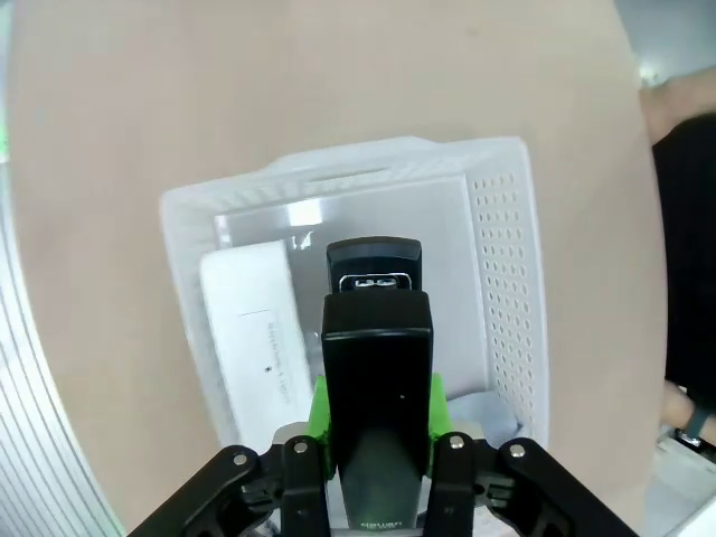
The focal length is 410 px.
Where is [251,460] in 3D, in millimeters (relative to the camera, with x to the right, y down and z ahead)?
(-30, 52, 103)

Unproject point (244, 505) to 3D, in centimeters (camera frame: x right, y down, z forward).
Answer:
(-3.2, 6.4, 9.8)

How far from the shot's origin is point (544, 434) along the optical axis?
0.251 m

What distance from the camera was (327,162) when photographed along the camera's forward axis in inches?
8.39

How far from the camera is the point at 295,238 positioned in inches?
11.27

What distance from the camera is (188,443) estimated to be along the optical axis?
0.293m

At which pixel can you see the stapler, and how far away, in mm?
[375,358], 107 mm

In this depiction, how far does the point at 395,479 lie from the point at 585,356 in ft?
0.971

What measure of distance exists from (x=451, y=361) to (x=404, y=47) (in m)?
0.255

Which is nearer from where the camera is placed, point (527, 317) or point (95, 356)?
point (527, 317)

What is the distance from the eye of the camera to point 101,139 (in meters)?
0.260

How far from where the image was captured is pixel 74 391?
0.903 feet

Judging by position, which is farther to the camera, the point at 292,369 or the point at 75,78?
the point at 75,78

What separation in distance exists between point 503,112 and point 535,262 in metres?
0.146

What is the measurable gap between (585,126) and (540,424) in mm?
263

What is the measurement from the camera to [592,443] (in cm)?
34.9

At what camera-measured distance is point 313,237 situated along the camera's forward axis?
0.945ft
